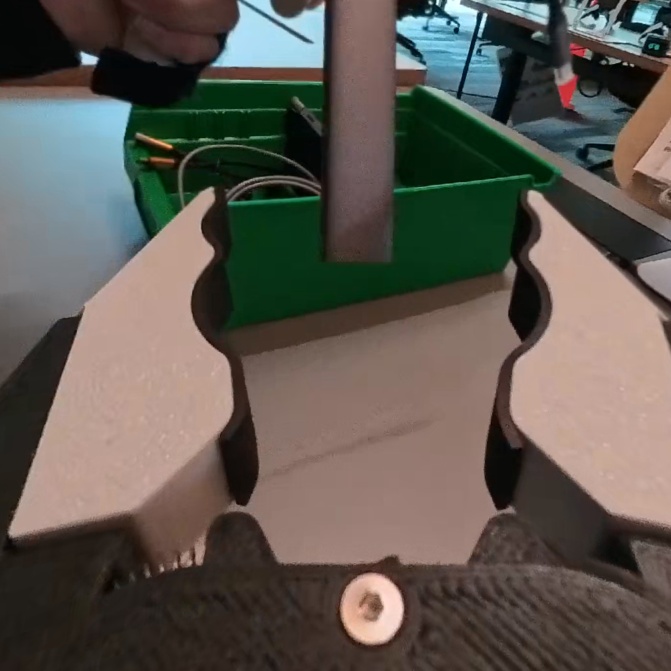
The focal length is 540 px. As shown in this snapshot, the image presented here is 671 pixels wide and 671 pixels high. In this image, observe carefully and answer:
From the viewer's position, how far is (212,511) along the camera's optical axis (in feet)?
0.257

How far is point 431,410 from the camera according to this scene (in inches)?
13.35

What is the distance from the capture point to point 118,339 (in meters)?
0.088

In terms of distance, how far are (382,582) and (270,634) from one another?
0.036ft

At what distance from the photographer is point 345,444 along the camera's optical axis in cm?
31.3

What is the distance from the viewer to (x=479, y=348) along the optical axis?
0.387 metres

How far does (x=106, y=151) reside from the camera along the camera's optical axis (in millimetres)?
527

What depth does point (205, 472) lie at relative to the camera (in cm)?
7.3

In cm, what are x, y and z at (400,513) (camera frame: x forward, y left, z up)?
(28.7, -3.4, -8.4)

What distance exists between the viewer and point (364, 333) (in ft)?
1.248

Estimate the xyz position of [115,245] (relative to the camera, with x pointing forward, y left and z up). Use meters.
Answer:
(0.416, 0.167, 0.074)

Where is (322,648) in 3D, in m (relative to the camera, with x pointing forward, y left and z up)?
(0.053, 0.001, -0.026)

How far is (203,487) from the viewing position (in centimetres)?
7.5
